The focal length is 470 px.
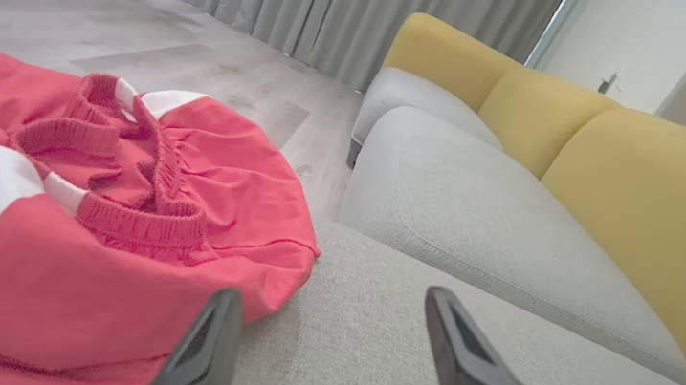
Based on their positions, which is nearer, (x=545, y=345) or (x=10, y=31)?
(x=545, y=345)

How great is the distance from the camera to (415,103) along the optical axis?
179.9cm

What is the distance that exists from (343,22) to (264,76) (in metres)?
1.16

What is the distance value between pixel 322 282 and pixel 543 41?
141.61 inches

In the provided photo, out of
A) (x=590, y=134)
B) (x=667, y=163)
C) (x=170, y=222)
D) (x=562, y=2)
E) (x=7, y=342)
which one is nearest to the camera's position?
(x=7, y=342)

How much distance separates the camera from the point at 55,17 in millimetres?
1914

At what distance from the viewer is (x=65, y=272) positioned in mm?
163

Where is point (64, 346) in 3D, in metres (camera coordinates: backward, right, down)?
(-0.167, -0.106, 0.058)

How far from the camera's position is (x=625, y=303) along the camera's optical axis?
0.75 meters

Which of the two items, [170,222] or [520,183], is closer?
[170,222]

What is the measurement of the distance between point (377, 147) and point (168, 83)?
1016 mm

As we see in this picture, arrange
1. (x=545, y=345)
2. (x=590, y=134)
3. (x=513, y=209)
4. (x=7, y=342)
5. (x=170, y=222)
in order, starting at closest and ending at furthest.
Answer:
1. (x=7, y=342)
2. (x=170, y=222)
3. (x=545, y=345)
4. (x=513, y=209)
5. (x=590, y=134)

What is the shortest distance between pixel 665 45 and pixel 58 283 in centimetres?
234.8

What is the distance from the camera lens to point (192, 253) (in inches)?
9.59

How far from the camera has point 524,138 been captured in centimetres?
195.9

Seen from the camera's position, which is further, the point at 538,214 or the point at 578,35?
the point at 578,35

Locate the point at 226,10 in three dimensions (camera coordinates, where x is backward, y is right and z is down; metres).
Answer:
(-3.600, -0.851, -1.308)

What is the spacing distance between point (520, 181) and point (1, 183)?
4.005 feet

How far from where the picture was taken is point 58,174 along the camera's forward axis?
23.5 centimetres

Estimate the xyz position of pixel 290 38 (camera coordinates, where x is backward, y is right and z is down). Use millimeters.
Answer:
(-3632, -390, -1117)

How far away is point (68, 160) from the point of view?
0.24 meters

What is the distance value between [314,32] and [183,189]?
3.54 meters

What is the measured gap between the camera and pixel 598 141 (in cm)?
146.9
